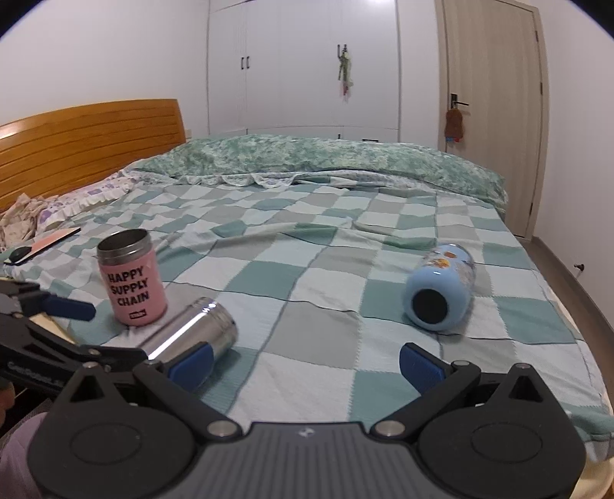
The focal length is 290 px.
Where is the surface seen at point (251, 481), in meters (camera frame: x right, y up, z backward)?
(-0.011, -0.037, -0.042)

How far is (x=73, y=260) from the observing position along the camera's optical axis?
516 mm

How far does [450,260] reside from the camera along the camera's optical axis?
0.316m

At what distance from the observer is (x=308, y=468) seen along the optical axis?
46 millimetres

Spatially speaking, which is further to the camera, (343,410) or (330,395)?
(330,395)

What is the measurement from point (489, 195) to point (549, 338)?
0.844m

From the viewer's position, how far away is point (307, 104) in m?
2.005

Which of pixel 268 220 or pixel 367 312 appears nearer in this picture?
pixel 367 312

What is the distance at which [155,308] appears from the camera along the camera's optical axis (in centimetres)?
33.9

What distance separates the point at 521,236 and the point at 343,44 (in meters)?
2.115

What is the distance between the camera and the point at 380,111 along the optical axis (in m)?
1.864

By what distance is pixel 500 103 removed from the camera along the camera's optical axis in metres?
1.483

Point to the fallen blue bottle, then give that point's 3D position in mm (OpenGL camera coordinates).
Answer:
(441, 293), at (146, -19, -290)

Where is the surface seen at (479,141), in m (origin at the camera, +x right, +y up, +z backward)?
(1.281, 1.017, -1.696)

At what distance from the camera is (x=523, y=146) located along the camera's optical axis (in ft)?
5.114

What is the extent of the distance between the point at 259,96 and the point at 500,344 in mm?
2527

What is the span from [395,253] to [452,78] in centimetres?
198.6

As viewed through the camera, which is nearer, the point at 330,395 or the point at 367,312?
the point at 330,395
